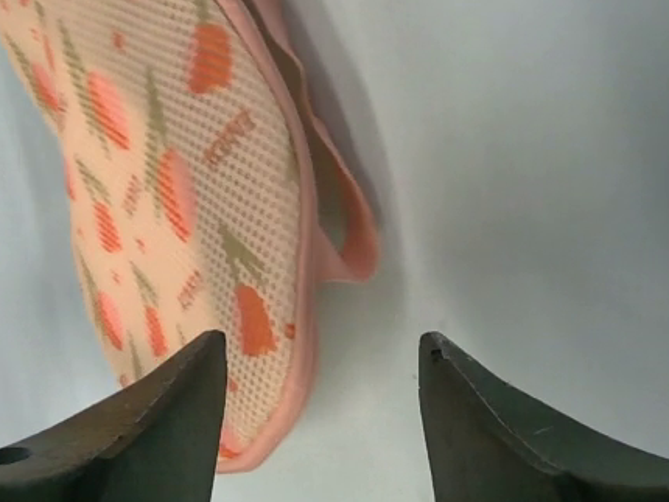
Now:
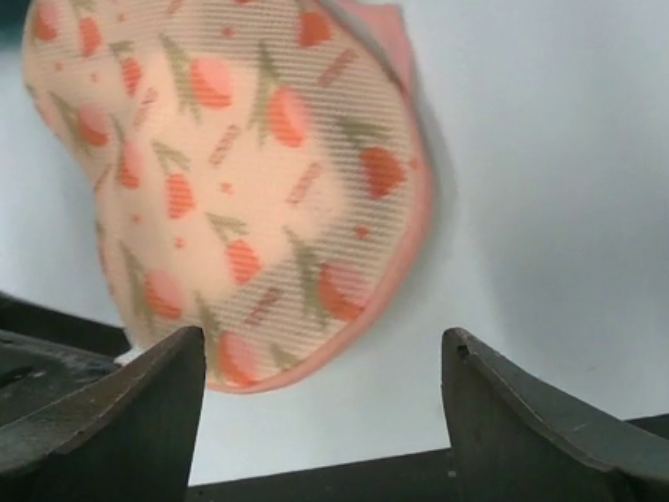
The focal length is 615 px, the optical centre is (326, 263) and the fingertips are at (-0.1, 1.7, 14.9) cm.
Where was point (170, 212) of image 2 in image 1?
[102, 242]
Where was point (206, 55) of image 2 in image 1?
[99, 71]
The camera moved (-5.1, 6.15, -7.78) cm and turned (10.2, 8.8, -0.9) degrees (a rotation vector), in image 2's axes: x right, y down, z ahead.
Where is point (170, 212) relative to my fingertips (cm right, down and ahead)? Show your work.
Match in image 1: (102, 242)
Lens distortion: small
Without the rotation = (102, 242) rotated by (-10.2, -8.8, 0.9) degrees = (-16, 350)
Shift in x = -16 - 170 = -186 px
Pixels from centre = -16 - 326 = -342 px
Depth = (focal length · move right - pixels from centre · move ahead) / shift = (615 · (-5.1) - (-342) · (-7.78)) / (-186) = (-3136.5 - 2660.76) / (-186) = -5797.26 / (-186) = 31.2 cm
Right of the camera = (x - centre x) · depth / focal length = (170 - 326) · 31.2 / 615 = -7.9 cm
Down from the camera = (y - centre y) · depth / focal length = (212 - 263) · 31.2 / 615 = -2.6 cm
From the fingertips = (right, down, depth) - fingertips = (-7.9, -2.6, 31.2) - (-0.1, 1.7, 14.9) = (-7.8, -4.3, 16.3) cm
Is that point where the fingertips would close? no
